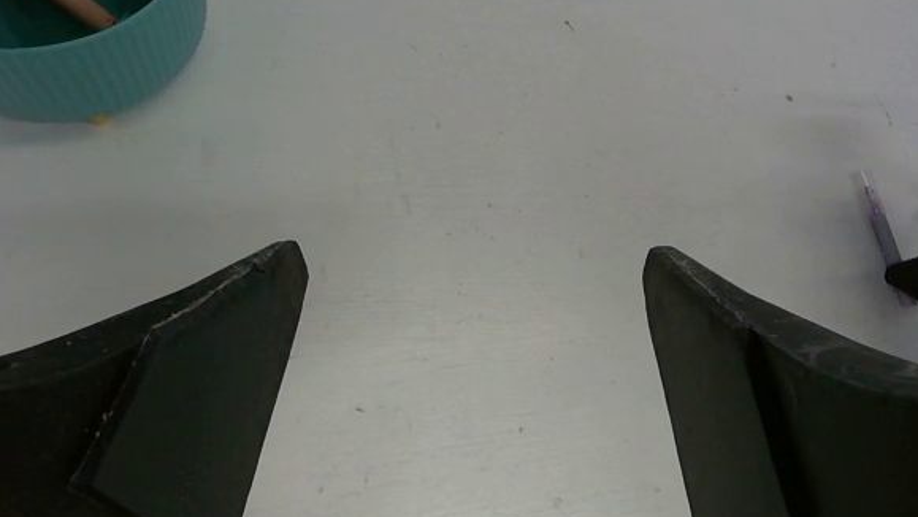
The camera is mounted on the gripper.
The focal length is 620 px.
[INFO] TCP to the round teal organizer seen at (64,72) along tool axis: 133 mm
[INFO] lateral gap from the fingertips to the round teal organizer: Left by 189 mm
